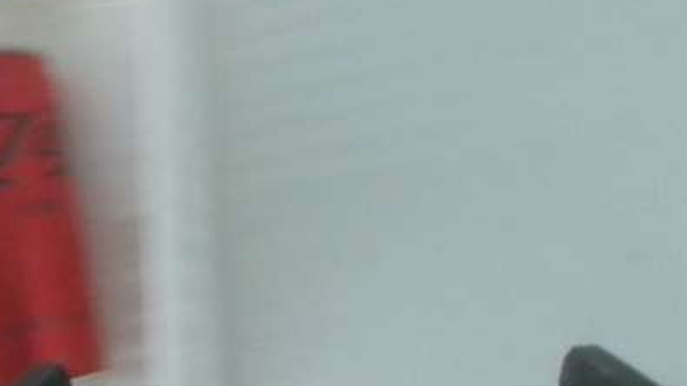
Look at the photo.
Prompt: Taking depth into account, what's the distance between point (663, 259) and the red soda can at (7, 228) (centimetres)?
Response: ~28.2 cm

Prompt: is point (350, 379) nearer to camera compared to the red soda can at (7, 228)
Response: no

Prompt: Checking: how far is point (350, 379) from point (414, 58) (centimetres)?
Response: ~15.6 cm

Prompt: Looking at this photo, what's the depth of point (338, 378) (centimetres)?
Response: ~36.4 cm

Prompt: Find the distance between point (423, 141) and the camera. Measure in centimetres.
Response: ~37.7 cm

